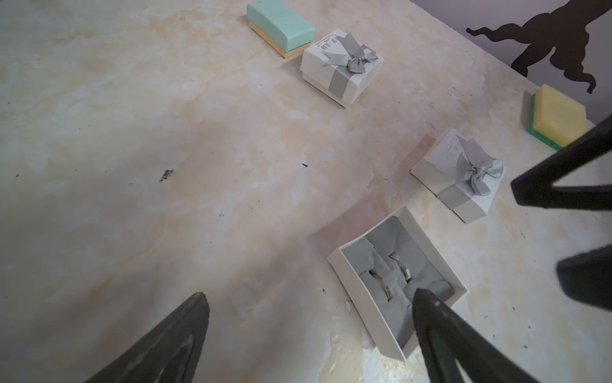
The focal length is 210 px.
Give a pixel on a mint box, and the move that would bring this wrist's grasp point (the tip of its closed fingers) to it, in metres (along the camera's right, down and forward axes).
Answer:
[281, 26], offset (-0.035, -0.234, 0.174)

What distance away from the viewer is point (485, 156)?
0.232 m

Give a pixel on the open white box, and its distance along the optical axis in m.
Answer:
[364,295], 0.152 m

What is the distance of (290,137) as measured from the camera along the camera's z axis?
22.8cm

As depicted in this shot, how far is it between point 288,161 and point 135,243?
0.445 ft

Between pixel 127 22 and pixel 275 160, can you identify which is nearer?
pixel 275 160

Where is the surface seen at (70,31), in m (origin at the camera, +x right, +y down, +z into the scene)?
(-0.258, -0.153, 0.231)

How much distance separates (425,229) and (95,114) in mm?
325

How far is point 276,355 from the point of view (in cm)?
14.2

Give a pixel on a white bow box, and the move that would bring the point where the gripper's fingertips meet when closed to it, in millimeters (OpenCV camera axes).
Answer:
[460,178], offset (151, -54, 118)

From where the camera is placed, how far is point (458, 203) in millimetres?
220

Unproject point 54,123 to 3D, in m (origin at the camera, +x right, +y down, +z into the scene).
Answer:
(-0.216, -0.047, 0.182)

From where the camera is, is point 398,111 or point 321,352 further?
point 398,111

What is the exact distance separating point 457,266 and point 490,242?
55mm

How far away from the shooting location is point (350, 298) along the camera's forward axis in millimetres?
168

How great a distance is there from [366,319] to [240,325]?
0.295 ft

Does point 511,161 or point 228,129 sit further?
point 511,161

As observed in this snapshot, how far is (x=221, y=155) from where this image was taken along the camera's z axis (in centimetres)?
20.1

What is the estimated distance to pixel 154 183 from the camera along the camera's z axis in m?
0.176

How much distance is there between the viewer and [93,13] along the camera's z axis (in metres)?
0.250
